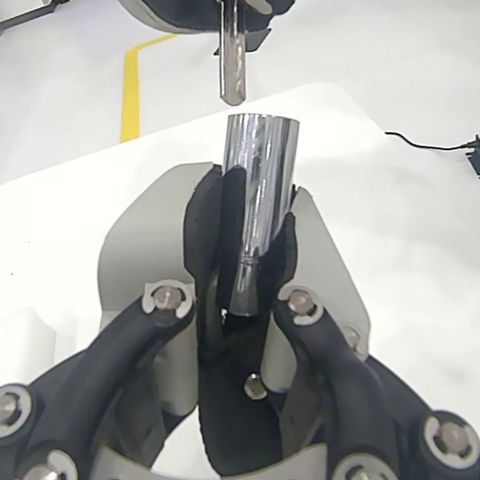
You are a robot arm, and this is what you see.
Input: What would you say the width of the chrome cylinder at 257,143 is? A rough figure will do.
Output: 17 millimetres
Input: How long would the chrome cylinder at 257,143 be if I held it up to a ruler? A rough figure will do.
Output: 54 millimetres
